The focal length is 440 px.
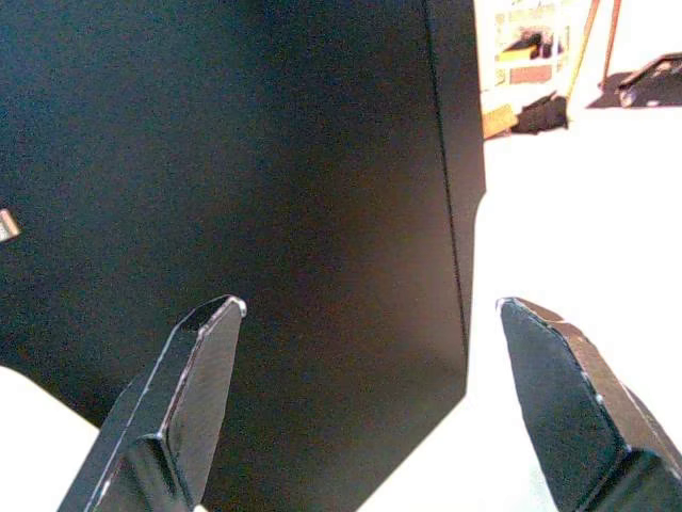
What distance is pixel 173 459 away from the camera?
0.07 meters

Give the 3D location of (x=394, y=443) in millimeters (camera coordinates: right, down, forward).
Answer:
(109, 398, 925)

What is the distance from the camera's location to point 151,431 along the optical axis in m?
0.07

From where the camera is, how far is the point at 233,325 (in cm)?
11.0

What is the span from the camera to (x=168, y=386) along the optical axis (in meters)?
0.07

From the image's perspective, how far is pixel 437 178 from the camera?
82.3cm

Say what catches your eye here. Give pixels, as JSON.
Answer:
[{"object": "dark panel", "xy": [268, 192]}]

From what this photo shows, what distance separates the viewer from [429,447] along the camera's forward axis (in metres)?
0.97

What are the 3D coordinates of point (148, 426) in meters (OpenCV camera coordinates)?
(-0.031, 0.027, 0.068)

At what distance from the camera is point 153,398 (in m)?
0.07

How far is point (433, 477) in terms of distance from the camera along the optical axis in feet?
3.02
